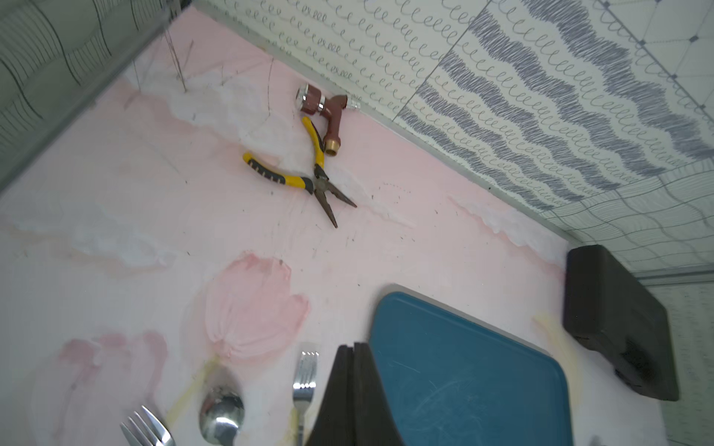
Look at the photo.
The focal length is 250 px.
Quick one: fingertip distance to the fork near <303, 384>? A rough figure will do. 0.22 meters
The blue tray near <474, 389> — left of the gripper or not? no
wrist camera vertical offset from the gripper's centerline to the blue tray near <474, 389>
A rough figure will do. 0.27 meters down
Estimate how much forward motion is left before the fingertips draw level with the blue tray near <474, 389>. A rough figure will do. 0.15 meters
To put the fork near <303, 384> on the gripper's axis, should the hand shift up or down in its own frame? down
